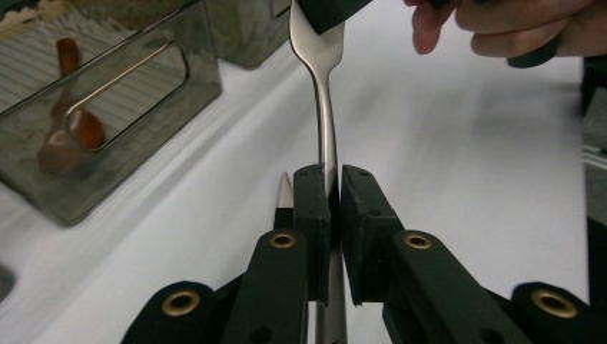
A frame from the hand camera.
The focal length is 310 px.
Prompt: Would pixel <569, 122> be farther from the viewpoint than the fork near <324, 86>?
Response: Yes.

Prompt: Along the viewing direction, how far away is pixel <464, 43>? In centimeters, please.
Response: Approximately 30.8 centimeters.

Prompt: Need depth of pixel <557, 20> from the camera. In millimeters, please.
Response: Approximately 147 millimeters.

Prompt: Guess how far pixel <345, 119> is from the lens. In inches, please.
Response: Approximately 9.5 inches.

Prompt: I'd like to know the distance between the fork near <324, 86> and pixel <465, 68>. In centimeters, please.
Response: Approximately 19.6 centimeters.

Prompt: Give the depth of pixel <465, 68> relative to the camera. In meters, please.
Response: Approximately 0.284 meters.

